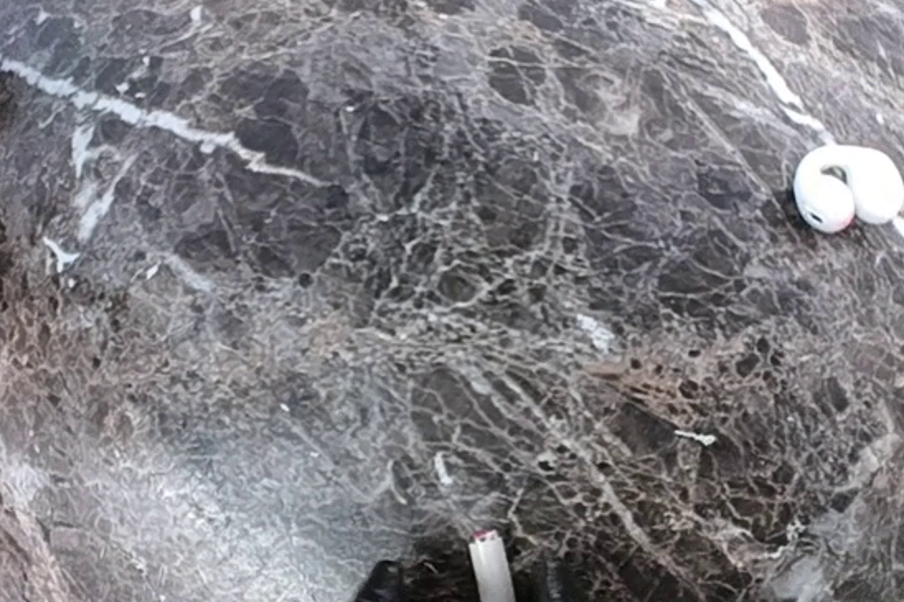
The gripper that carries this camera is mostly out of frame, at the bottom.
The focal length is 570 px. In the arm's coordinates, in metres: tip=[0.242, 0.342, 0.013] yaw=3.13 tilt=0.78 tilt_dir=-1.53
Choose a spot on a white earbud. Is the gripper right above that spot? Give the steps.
White earbud: pixel (870, 190)
Going straight down, the gripper lands at: (469, 584)
Offset right in the picture ≈ 0.091 m
Offset up in the picture ≈ 0.074 m
Picture right, in the arm's axes = (cos(yaw), sin(yaw)) = (cos(3.13), sin(3.13)) = (-1.000, 0.012)
Picture up, in the arm's axes = (-sin(yaw), cos(yaw)) = (-0.012, -1.000)
Move = offset right * picture right + offset up * picture up = 0.091 * (-1.000, 0.012) + 0.074 * (-0.012, -1.000) = (-0.092, -0.073) m
Target = tip + move = (0.242, 0.342) + (-0.092, -0.073) = (0.150, 0.269) m
Distance to move = sqrt((-0.092)^2 + (-0.073)^2) = 0.117 m
Lined up (within 0.02 m)? 0.117 >= 0.02, so no
